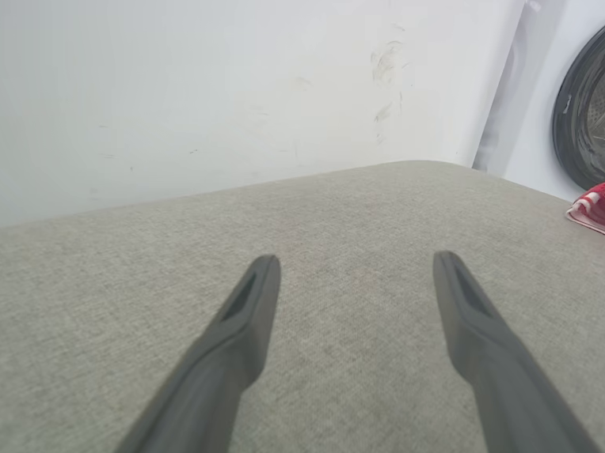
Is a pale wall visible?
Yes.
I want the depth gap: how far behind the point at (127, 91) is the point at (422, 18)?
26.2cm.
